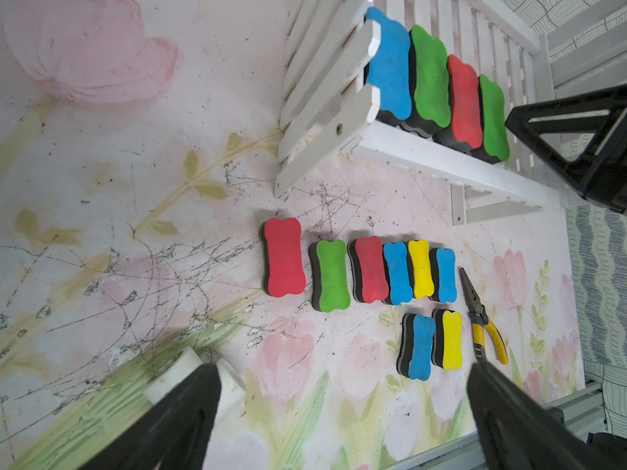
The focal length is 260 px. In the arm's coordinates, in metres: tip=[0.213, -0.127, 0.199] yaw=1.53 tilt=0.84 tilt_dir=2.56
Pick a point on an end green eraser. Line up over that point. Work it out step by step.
End green eraser: at (492, 118)
Spot straight below the gripper: (248, 325)
Offset right in the image ≈ 0.163 m
Offset up in the image ≈ 0.166 m
Image right, in the arm's axes = (cos(yaw), sin(yaw)) = (cos(1.53), sin(1.53)) = (0.041, 0.999)
Image up, in the arm's axes = (-sin(yaw), cos(yaw)) = (-0.999, 0.041)
Move = offset right × image right + offset up × image up = 0.163 × (0.041, 0.999) + 0.166 × (-0.999, 0.041) = (-0.159, 0.170) m
New position = tip + move = (0.213, -0.127) + (-0.159, 0.170) = (0.054, 0.043) m
Length of the move = √((-0.159)² + 0.170²) = 0.233 m
Already lined up (within 0.02 m)? 0.233 ≥ 0.02, so no
